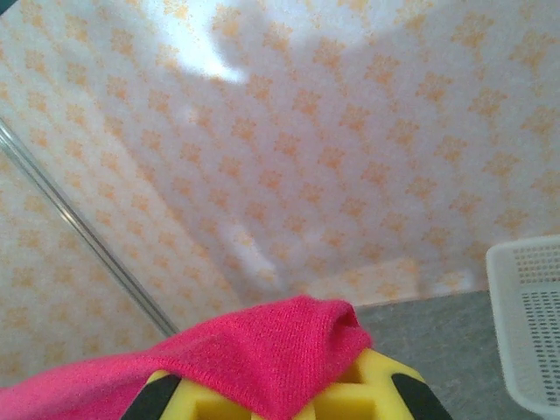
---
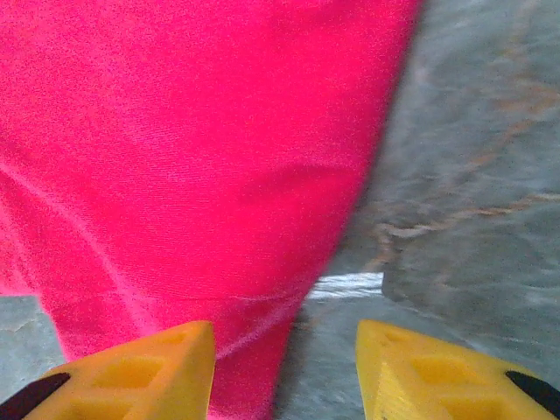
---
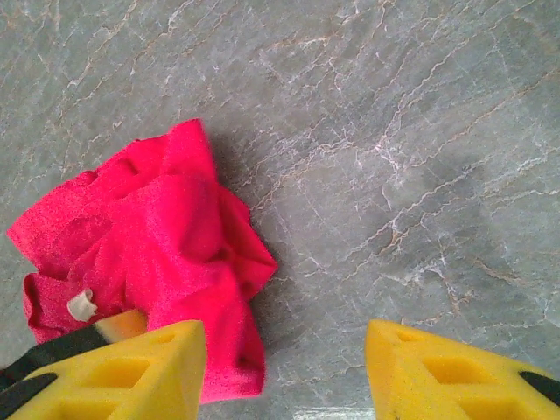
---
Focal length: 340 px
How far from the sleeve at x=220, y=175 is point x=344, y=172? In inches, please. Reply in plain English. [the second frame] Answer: Measured point to point, point x=344, y=172 and the sleeve at x=220, y=175 are 1.7 inches apart.
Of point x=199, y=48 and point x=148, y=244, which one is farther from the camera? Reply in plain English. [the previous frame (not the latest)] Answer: For point x=148, y=244 versus point x=199, y=48, the deeper object is point x=148, y=244.
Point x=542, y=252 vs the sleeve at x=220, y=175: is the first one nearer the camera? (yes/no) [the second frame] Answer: yes
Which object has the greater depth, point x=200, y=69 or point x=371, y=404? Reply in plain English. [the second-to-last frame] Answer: Between point x=200, y=69 and point x=371, y=404, the greater distance from the camera belongs to point x=200, y=69.
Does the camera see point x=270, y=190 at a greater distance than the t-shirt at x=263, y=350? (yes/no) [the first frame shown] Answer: yes
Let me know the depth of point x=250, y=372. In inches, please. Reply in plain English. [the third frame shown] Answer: Point x=250, y=372 appears at a camera distance of 7.8 inches.
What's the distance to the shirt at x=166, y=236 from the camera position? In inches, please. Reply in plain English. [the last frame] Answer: The distance between the camera and the shirt at x=166, y=236 comes out to 7.3 inches.
